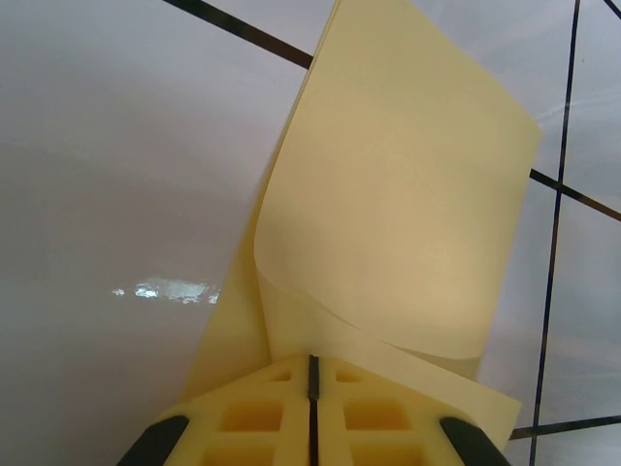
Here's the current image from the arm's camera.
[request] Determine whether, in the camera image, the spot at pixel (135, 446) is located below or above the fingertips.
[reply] The spot at pixel (135, 446) appears below the fingertips in the camera image.
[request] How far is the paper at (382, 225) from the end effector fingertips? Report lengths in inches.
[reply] Around 1.7 inches, I'd say.
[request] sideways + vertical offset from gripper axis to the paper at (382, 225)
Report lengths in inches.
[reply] Move the gripper 0.8 inches to the right and 1.0 inches up.
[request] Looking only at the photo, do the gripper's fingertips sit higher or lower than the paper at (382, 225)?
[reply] In the photo, the gripper's fingertips appear lower than the paper at (382, 225).
